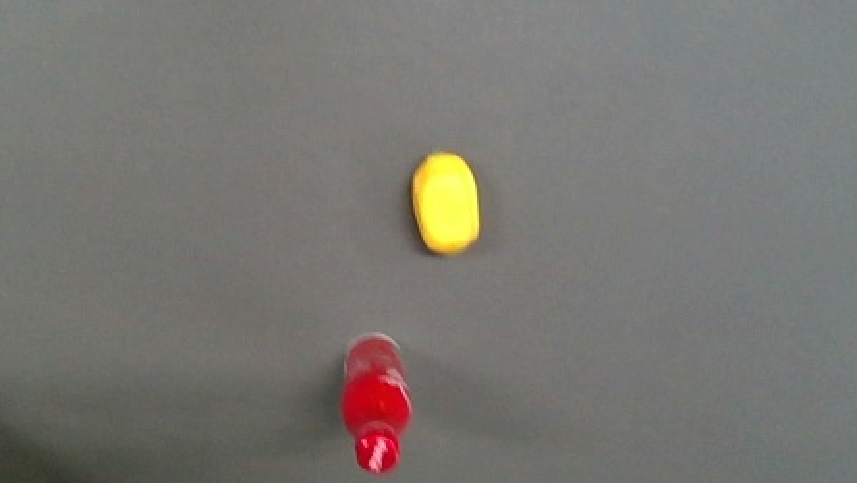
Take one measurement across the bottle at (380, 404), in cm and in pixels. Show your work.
True span ~ 5.1 cm
Opposite edges: (340, 404), (412, 404)
Span in pixels = 412 - 340 = 72 px
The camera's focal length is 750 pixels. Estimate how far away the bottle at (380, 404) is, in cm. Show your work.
Depth = focal length * true span / span in pixels = 750 * 5.1 / 72 = 53.1 cm
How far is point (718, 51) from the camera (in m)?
0.612
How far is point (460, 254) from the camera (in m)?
0.641
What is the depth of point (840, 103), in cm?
62.3
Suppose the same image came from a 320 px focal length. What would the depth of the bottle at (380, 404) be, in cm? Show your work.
Depth = focal length * true span / span in pixels = 320 * 5.1 / 72 = 22.7 cm
